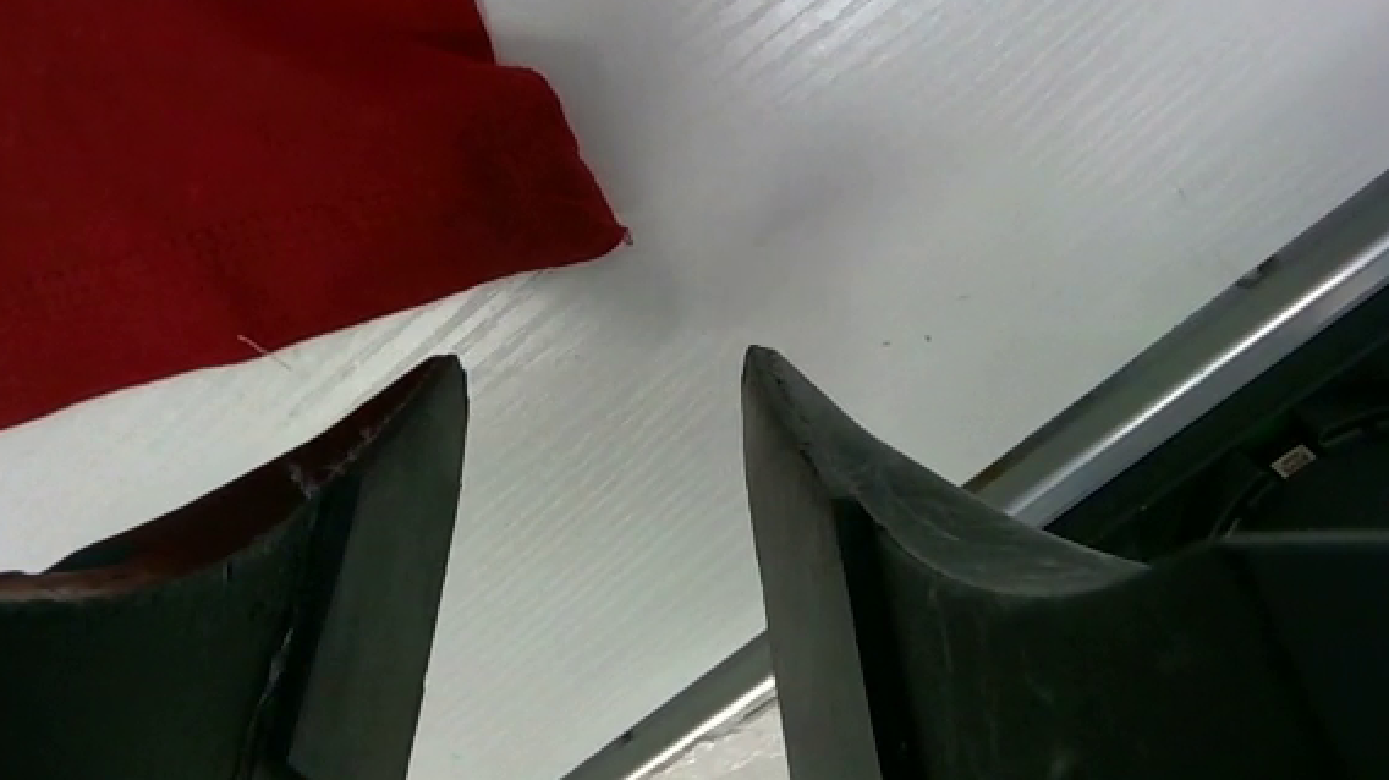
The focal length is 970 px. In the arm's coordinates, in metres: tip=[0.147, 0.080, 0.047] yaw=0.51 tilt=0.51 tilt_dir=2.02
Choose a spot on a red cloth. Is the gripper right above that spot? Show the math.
Red cloth: at (184, 106)
Going straight down, the gripper lands at: (604, 307)
Error right in the image ≈ -0.066 m
Error up in the image ≈ 0.040 m
Image right, in the arm's axes = (cos(yaw), sin(yaw)) = (cos(0.51), sin(0.51)) = (0.873, 0.488)
Image up, in the arm's axes = (-sin(yaw), cos(yaw)) = (-0.488, 0.873)
Move = error right × image right + error up × image up = -0.066 × (0.873, 0.488) + 0.040 × (-0.488, 0.873) = (-0.077, 0.003) m
Goal = tip + move = (0.147, 0.080) + (-0.077, 0.003) = (0.070, 0.083) m
Distance to move = √((-0.077)² + 0.003²) = 0.077 m
Lined up (within 0.02 m)? 0.077 ≥ 0.02, so no
